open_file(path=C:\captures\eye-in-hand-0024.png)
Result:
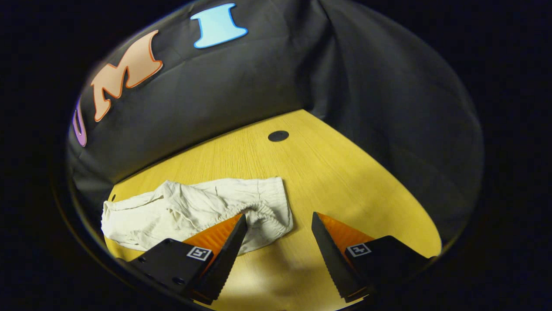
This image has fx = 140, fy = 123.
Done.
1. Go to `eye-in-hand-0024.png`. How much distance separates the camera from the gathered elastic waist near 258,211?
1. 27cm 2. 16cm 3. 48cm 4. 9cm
2.
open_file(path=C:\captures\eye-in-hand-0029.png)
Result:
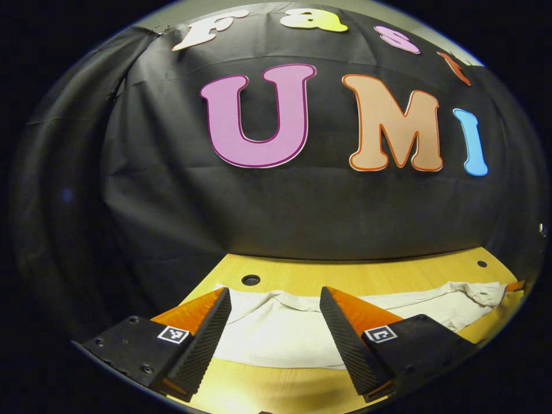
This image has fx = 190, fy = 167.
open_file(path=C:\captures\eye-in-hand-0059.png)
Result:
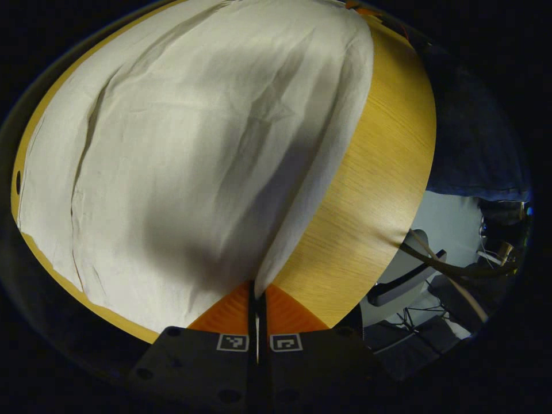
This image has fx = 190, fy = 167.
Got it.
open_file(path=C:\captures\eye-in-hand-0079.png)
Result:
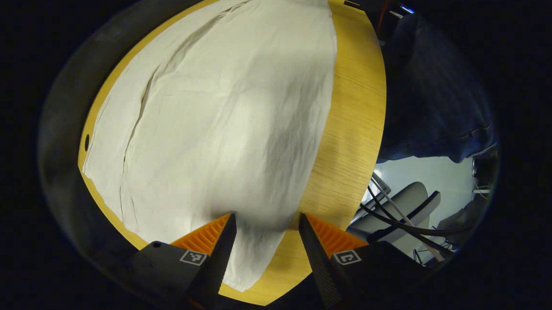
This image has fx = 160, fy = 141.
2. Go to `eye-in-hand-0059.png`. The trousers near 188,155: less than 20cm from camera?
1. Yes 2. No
1.
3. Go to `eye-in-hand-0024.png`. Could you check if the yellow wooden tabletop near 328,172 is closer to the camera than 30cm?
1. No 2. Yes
2.
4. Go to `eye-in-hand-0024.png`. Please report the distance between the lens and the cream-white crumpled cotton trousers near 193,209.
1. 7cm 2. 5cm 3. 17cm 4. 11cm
3.
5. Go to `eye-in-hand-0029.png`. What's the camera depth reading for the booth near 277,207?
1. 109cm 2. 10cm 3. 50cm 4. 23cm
3.
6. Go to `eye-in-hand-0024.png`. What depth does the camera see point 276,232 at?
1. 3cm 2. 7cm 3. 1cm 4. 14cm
4.
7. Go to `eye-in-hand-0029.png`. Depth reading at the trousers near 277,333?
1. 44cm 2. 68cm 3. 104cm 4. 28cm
4.
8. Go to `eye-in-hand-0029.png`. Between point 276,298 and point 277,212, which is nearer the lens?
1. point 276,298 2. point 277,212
1.
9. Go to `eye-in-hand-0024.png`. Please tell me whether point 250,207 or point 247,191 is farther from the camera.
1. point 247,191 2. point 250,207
1.
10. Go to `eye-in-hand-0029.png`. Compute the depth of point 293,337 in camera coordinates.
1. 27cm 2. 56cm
1.
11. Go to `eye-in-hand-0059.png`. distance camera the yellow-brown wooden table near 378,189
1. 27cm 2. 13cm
2.
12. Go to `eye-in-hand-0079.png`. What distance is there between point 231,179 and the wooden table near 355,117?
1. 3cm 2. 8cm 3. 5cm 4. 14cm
4.
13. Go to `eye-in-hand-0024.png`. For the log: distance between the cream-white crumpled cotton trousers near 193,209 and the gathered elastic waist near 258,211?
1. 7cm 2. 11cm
2.
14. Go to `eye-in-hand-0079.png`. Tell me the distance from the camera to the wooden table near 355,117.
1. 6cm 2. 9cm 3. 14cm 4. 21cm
3.
